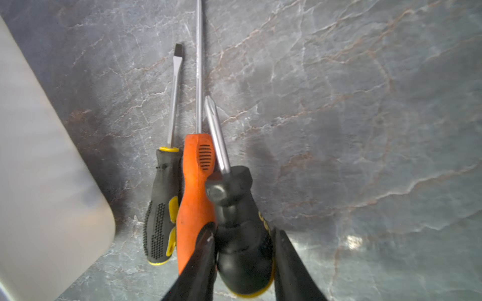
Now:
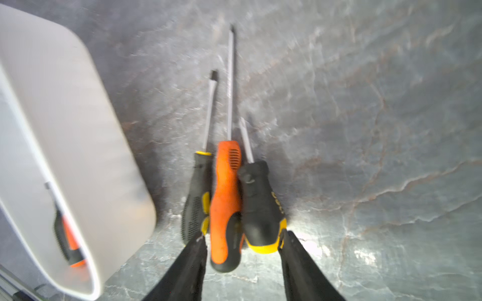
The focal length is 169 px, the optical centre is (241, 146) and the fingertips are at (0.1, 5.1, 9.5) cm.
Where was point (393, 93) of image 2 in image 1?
[402, 72]
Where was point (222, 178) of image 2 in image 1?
[190, 181]
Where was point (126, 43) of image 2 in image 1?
[69, 8]
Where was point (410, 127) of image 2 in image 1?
[421, 115]
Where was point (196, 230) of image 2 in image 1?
[161, 244]
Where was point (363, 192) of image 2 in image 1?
[362, 195]
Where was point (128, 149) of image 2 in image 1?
[72, 144]
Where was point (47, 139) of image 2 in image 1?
out of view
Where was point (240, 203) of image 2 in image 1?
[213, 212]
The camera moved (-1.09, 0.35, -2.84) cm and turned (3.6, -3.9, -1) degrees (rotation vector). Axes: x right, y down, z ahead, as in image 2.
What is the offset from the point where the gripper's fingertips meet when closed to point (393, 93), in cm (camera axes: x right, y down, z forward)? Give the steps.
Same point in image 1: (402, 72)
Lens distortion: small
Corrected for the turn = (402, 72) rotated by (-3.6, 3.9, 1) degrees = (422, 83)
Parallax in x = 422 - 393 = 29 px
Pixels from centre = 422 - 241 = 181 px
Depth = (focal length * move right - pixels from centre * move ahead) / parallax = (169 * (-1.09) - 181 * (-2.84)) / 29 = (-184.21 - (-514.04)) / 29 = 329.83 / 29 = 11.4 cm
Right of the camera ≈ 10.2 cm
Down from the camera ≈ -3.3 cm
Offset = (right, down, depth) - fingertips = (10.2, -3.3, 11.4) - (0.1, 5.1, 9.5) = (10.1, -8.4, 1.9) cm
Between the fingers? no
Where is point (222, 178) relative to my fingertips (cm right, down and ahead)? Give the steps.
Same point in image 1: (190, 181)
Lens distortion: small
Corrected for the turn = (190, 181) rotated by (-3.6, 3.9, 1) degrees = (201, 191)
Parallax in x = 201 - 222 = -21 px
Pixels from centre = 201 - 241 = -40 px
Depth = (focal length * move right - pixels from centre * move ahead) / parallax = (169 * (-1.09) - (-40) * (-2.84)) / (-21) = (-184.21 - 113.6) / (-21) = -297.81 / (-21) = 14.2 cm
Right of the camera ≈ -1.6 cm
Down from the camera ≈ 2.5 cm
Offset = (right, down, depth) - fingertips = (-1.6, 2.5, 14.2) - (0.1, 5.1, 9.5) = (-1.7, -2.6, 4.7) cm
Between the fingers? no
